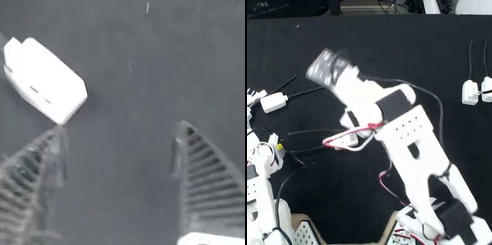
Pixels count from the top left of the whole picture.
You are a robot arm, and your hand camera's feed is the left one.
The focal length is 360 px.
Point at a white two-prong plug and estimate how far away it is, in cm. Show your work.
Position in the image: (45, 91)
Edge pixels: (4, 45), (76, 110)
Size in the image = √((76 - 4)² + (110 - 45)²) = 97 px
True size ≈ 6.3 cm
Depth = focal length · true size / size in the image = 360 · 6.3 / 97 = 23.4 cm
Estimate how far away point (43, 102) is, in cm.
23.1
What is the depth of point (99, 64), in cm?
25.5
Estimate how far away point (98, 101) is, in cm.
25.7
